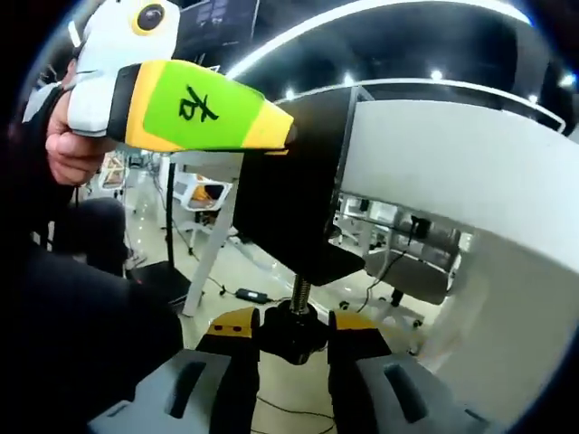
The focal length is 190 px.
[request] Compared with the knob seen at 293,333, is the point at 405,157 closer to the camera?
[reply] Yep
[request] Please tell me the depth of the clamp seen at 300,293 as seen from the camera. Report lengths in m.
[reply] 0.086 m
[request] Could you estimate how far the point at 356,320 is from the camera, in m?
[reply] 0.084 m
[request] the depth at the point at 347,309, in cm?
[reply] 112.4 cm
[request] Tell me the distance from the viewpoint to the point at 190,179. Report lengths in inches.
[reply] 49.4 in
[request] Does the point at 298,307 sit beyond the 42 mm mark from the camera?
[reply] Yep
